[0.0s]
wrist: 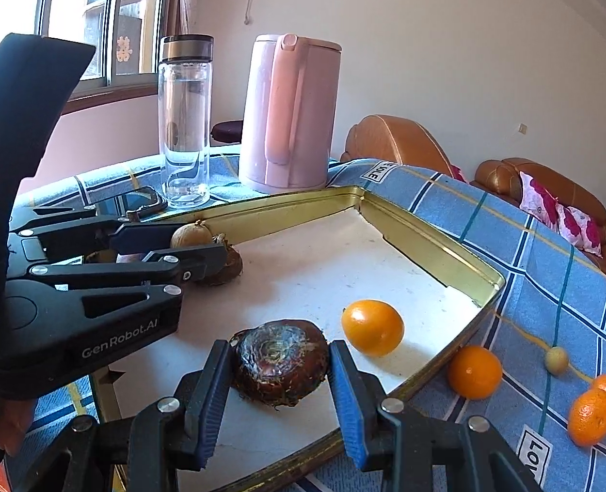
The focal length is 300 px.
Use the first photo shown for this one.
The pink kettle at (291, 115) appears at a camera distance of 31 centimeters.
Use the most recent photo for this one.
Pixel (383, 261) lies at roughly 28 centimeters from the camera.
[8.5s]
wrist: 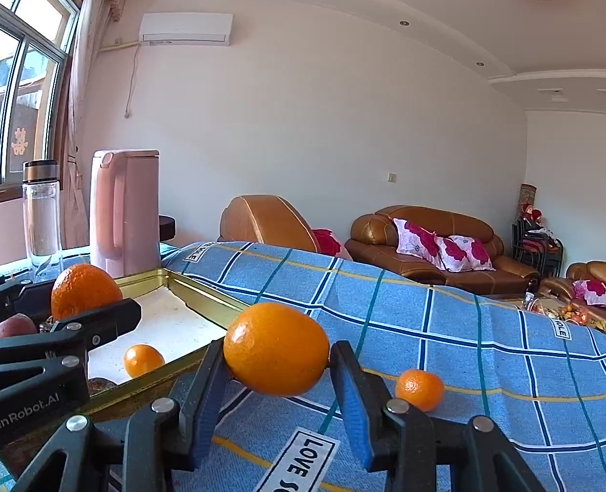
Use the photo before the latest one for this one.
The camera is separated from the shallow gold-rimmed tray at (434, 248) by 27 centimeters.
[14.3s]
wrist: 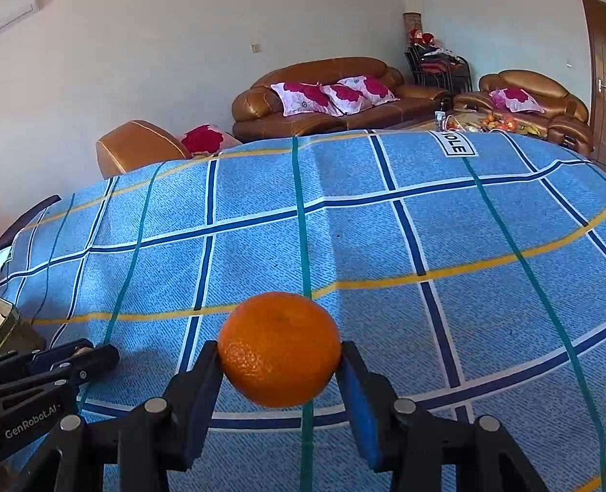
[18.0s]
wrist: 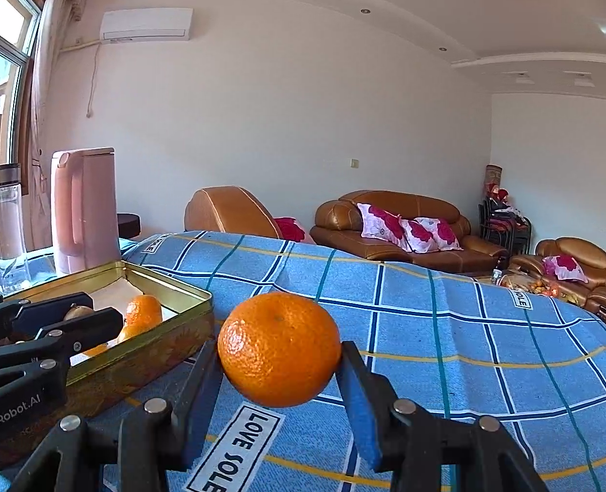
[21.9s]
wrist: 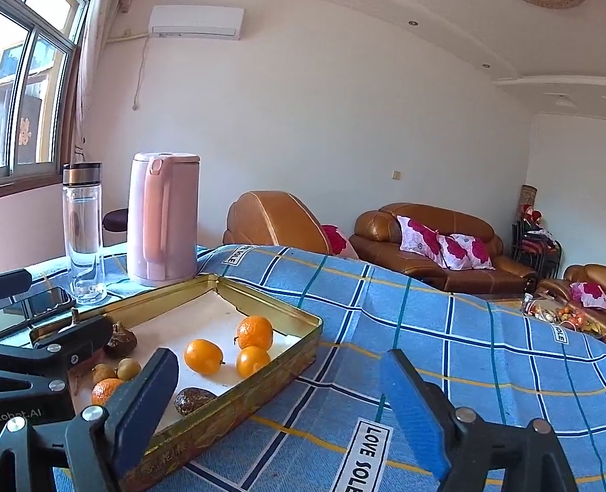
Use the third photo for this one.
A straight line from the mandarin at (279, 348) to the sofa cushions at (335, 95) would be 246 centimeters long.
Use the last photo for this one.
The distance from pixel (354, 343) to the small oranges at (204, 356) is 19 centimeters.
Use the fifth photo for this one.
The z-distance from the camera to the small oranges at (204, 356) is 26 centimeters.
